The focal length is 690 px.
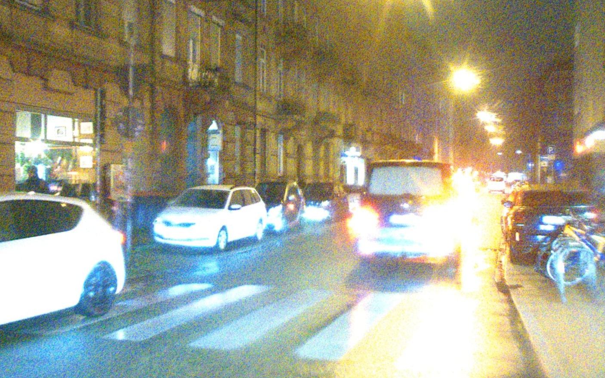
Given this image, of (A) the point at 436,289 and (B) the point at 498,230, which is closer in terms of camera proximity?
(A) the point at 436,289

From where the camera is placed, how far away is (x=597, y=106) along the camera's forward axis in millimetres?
12476

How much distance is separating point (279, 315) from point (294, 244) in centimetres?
919

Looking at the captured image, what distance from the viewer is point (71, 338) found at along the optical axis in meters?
7.20

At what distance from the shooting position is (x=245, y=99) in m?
29.7

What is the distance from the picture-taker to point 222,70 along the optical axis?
83.9 feet

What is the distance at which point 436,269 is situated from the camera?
1227 cm

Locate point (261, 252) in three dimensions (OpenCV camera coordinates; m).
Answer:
(-0.89, 1.31, 15.06)

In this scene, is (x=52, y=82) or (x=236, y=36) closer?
(x=52, y=82)

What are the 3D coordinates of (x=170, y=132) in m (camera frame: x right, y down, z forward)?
(-4.65, -1.91, 24.43)

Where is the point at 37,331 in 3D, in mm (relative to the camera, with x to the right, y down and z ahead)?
(-2682, 1372, 7000)

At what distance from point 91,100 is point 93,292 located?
12.4m

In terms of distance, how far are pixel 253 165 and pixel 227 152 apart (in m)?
3.50

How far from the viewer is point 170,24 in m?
23.5

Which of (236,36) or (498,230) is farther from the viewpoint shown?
(236,36)

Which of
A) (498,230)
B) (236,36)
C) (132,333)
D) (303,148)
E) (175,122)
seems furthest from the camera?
(303,148)

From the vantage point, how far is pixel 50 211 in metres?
7.29

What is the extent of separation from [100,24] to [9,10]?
3.77 m

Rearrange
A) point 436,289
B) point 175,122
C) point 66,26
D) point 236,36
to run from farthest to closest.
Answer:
point 236,36 > point 175,122 > point 66,26 > point 436,289

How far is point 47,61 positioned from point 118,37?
341 cm

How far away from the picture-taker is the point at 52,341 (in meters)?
6.80

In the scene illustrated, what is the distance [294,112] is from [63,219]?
26.8 metres

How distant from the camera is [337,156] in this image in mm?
45533
